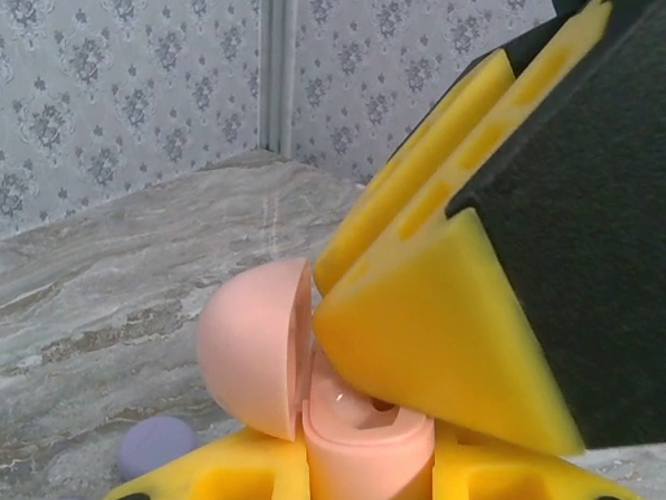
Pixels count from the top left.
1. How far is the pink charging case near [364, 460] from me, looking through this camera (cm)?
approximately 6.8 cm
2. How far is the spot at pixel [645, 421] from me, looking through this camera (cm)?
approximately 5.1 cm
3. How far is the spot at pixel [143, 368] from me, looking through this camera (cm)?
approximately 41.9 cm
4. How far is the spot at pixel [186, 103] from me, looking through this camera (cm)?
approximately 74.3 cm
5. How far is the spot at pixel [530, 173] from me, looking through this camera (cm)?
approximately 4.8 cm
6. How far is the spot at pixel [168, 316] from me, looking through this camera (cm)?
approximately 47.5 cm
